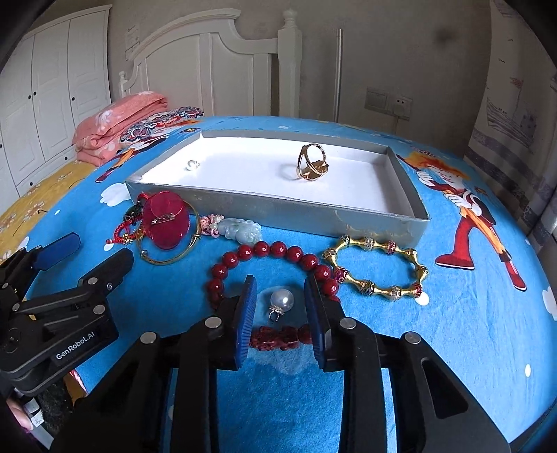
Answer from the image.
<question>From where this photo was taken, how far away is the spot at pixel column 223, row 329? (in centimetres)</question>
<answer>Approximately 7.3 centimetres.</answer>
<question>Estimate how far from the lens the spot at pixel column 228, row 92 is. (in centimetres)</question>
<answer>Approximately 82.6 centimetres.</answer>
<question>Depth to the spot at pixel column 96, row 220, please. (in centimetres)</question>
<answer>Approximately 18.9 centimetres.</answer>
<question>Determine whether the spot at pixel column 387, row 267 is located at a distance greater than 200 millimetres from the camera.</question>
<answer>No.</answer>
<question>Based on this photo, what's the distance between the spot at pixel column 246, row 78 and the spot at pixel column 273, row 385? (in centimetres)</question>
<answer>Approximately 99.6 centimetres.</answer>
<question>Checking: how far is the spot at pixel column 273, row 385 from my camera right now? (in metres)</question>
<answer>Approximately 0.088 metres.</answer>
